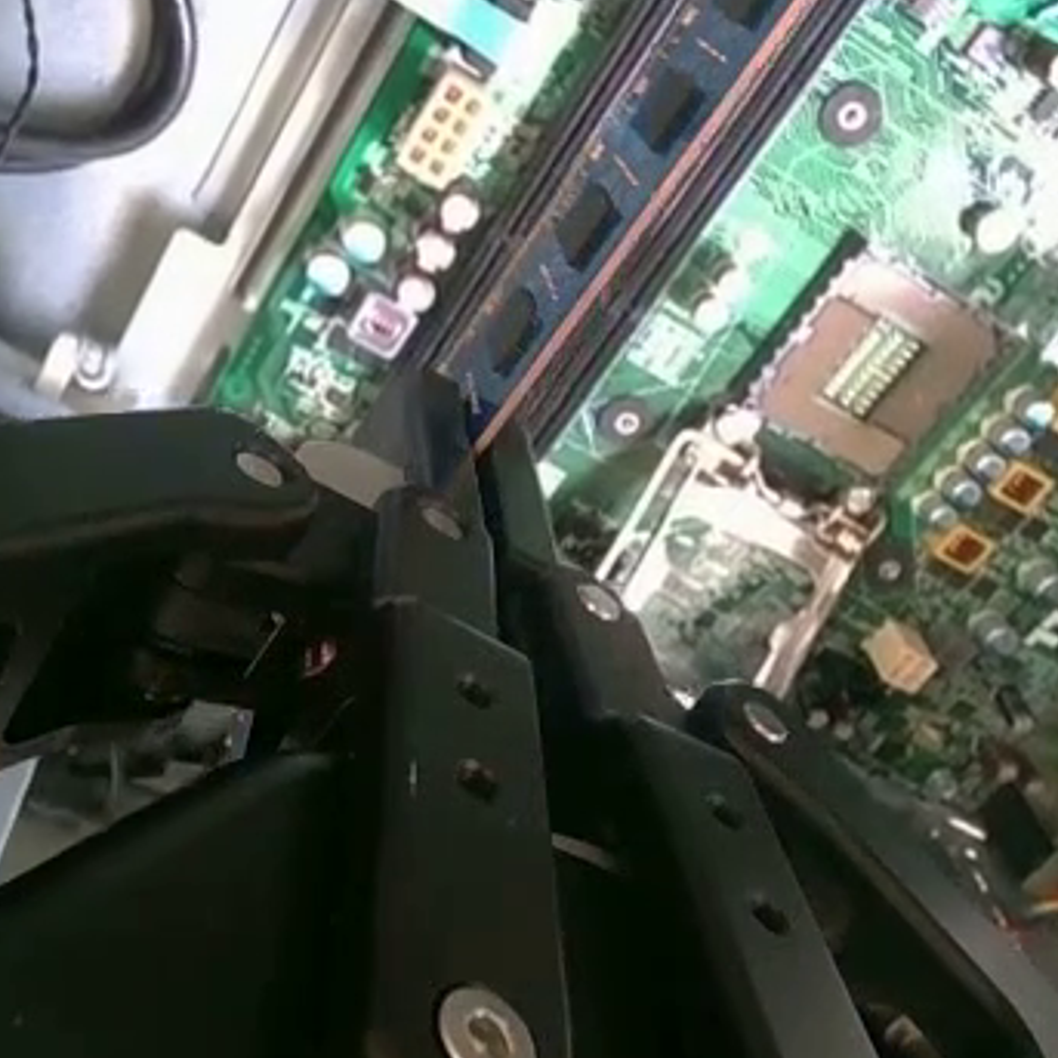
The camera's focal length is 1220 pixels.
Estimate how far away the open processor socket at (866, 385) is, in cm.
24.5
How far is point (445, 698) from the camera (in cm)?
8.9
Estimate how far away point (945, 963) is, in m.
0.091
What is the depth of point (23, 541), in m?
0.086
